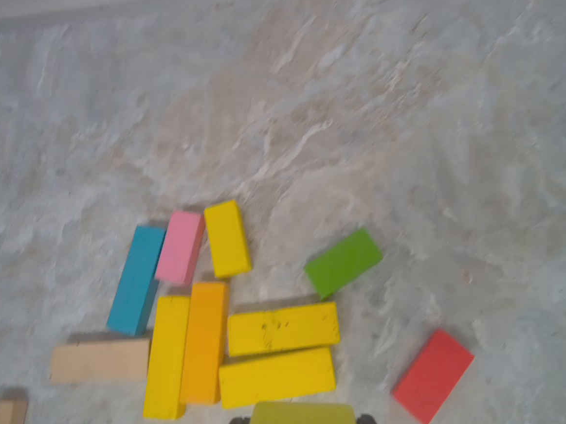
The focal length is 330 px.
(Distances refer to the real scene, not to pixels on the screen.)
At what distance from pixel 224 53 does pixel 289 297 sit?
26.7 cm

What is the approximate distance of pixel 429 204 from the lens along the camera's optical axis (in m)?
0.284

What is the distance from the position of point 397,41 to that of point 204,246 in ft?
0.910

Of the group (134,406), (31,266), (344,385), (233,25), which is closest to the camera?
(344,385)

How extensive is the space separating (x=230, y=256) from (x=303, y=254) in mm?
64

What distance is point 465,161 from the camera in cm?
29.0

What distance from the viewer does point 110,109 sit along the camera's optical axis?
38.8cm

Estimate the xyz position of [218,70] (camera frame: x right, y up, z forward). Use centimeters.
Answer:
(-7.1, 14.3, 38.1)

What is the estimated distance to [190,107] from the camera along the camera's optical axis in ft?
1.210

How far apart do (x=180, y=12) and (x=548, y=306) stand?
1.497 ft

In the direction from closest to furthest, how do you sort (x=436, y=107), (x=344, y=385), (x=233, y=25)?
(x=344, y=385), (x=436, y=107), (x=233, y=25)

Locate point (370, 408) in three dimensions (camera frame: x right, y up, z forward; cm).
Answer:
(6.9, -14.4, 24.1)

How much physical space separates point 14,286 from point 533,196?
0.492 meters

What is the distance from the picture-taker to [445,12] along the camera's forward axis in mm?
349

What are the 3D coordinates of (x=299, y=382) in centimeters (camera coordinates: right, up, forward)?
(1.3, -12.5, 24.5)

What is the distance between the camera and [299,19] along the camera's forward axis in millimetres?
383

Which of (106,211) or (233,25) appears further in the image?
(233,25)

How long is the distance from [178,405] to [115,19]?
0.396 m

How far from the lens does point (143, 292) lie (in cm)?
29.4

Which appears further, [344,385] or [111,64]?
[111,64]

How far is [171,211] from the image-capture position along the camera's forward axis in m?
0.332

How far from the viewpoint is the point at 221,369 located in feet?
0.850

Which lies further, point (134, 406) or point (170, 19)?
point (170, 19)
